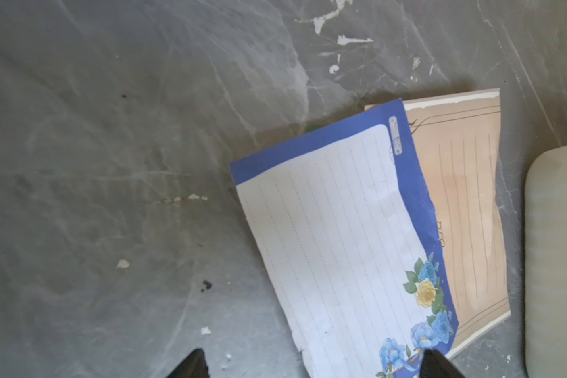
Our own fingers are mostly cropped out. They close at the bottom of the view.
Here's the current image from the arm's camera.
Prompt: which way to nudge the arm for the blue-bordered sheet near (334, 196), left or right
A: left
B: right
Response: B

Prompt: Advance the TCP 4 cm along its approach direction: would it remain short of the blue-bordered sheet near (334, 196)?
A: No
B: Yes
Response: B

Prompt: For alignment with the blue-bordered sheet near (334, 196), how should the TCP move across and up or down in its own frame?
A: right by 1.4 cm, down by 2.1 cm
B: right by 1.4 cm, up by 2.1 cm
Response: B

